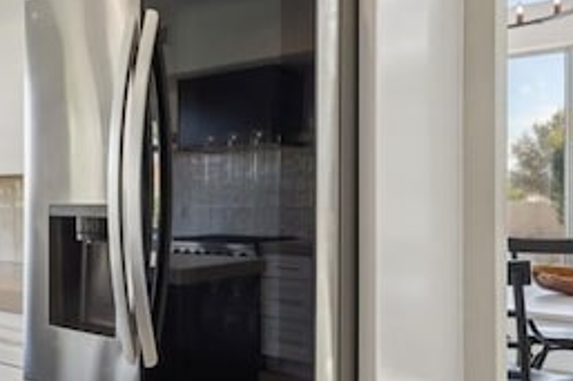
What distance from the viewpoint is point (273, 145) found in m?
1.43

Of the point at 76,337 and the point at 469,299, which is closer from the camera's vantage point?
the point at 76,337

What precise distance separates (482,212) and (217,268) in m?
0.85

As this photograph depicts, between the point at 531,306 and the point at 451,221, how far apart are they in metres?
1.43

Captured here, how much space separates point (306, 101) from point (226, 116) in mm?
184

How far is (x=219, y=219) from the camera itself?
1.49m

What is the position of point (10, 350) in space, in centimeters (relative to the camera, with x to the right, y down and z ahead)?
(-88, 51, 209)

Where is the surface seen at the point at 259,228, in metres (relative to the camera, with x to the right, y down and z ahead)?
(-0.06, 0.08, 1.45)

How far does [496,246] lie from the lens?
78.1 inches

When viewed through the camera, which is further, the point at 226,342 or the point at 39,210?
the point at 39,210

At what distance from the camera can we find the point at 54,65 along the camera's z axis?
1.74 m

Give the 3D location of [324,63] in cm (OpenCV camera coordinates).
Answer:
(7, -25, 141)

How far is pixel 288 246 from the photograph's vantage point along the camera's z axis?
1.42 m

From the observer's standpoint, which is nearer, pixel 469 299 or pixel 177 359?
pixel 177 359

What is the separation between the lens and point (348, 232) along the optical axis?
1.49m

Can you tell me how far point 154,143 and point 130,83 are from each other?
149mm

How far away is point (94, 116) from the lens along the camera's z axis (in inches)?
64.6

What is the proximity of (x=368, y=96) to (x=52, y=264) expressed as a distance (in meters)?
0.89

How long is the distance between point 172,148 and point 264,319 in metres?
0.43

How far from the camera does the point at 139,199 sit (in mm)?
1509

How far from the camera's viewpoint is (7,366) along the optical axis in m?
2.10
